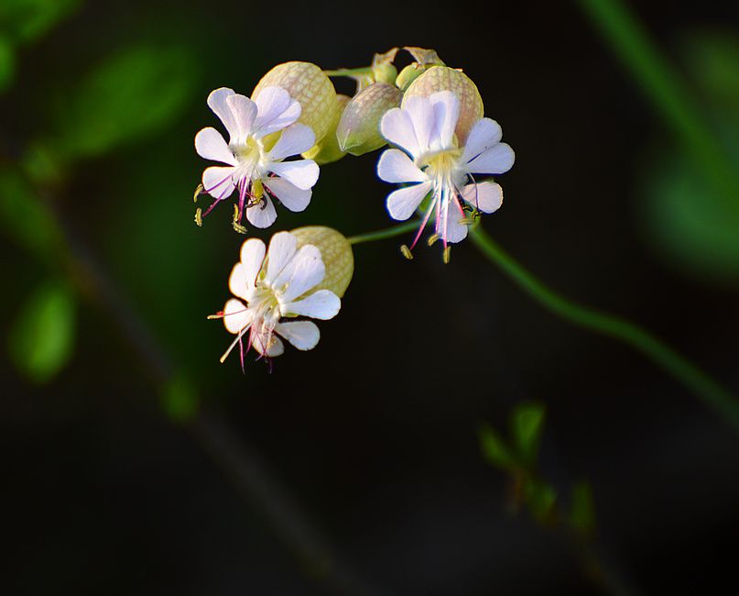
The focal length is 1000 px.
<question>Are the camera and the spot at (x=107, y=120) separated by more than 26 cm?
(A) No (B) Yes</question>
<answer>(A)</answer>
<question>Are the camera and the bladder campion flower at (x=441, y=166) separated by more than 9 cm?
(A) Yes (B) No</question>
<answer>(A)</answer>
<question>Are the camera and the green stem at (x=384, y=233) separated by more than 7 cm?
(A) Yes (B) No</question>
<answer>(A)</answer>
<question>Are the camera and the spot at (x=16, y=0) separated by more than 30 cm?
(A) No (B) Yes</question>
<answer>(A)</answer>
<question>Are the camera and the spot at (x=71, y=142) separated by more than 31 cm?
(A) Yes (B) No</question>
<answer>(B)</answer>
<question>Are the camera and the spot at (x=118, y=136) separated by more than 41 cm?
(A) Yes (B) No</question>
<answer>(B)</answer>
